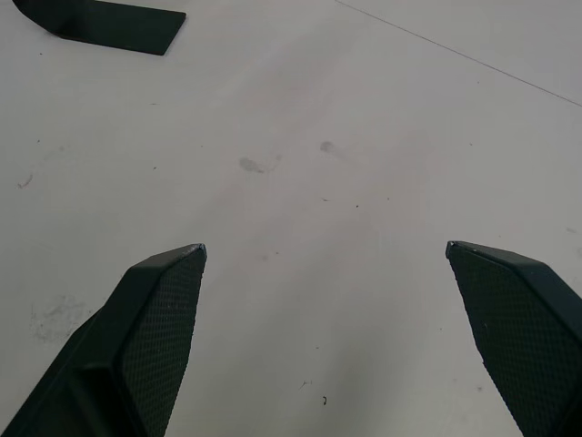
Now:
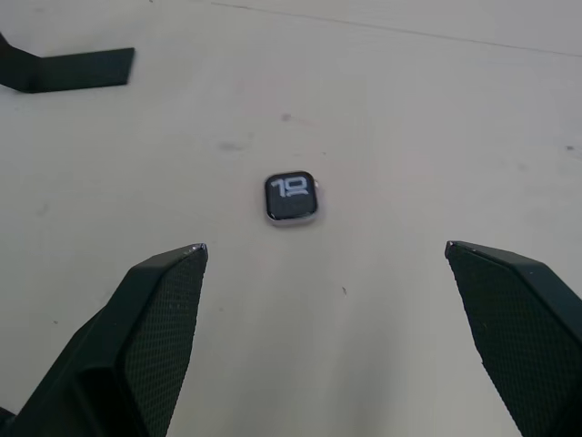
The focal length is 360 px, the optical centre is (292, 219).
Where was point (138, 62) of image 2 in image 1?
[185, 32]
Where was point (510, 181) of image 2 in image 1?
out of view
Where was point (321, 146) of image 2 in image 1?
[359, 198]
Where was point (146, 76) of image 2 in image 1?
[188, 52]
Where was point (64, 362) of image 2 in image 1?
on the gripper
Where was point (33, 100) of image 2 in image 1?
[61, 47]
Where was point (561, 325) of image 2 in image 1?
on the gripper
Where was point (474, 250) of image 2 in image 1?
on the gripper
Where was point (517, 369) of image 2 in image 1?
on the gripper
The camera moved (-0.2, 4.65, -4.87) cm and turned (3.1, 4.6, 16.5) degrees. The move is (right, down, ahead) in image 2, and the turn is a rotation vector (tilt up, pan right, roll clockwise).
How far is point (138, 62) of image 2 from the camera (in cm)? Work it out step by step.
Match in image 1: (185, 32)
Lens distortion: small
Corrected for the turn = (185, 32) rotated by (-3.1, -4.6, -16.5) degrees = (109, 92)
Parallax in y = 92 - 62 = 30 px
Pixels from centre = 92 - 219 = -127 px
Depth = (focal length * move down - pixels from centre * move ahead) / parallax = (360 * 4.65 - (-127) * (-4.87)) / 30 = (1674 - 618.49) / 30 = 1055.51 / 30 = 35.2 cm
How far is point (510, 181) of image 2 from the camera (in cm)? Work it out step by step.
Match in image 1: out of view, so can't triangulate
Depth ~ 25.3 cm
